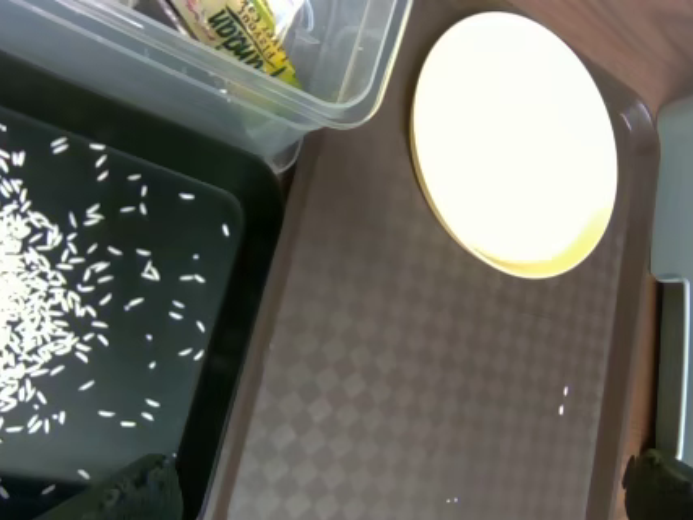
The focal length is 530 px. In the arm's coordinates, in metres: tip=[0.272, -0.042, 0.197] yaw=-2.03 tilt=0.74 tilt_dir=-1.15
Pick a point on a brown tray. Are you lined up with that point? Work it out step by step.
Brown tray: at (408, 470)
Spot straight below the gripper: (196, 388)
Offset right in the picture ~ 0.128 m
Offset up in the picture ~ -0.055 m
Picture right, in the arm's axes = (cos(yaw), sin(yaw)) = (cos(-2.03), sin(-2.03)) = (-0.443, -0.896)
Picture up, in the arm's axes = (-sin(yaw), cos(yaw)) = (0.896, -0.443)
Move = offset right * picture right + offset up * picture up = 0.128 * (-0.443, -0.896) + (-0.055) * (0.896, -0.443) = (-0.106, -0.090) m
Target = tip + move = (0.272, -0.042) + (-0.106, -0.090) = (0.166, -0.132) m
Length of the move = sqrt((-0.106)**2 + (-0.090)**2) = 0.139 m
Lined up (within 0.02 m)? 0.139 >= 0.02, so no
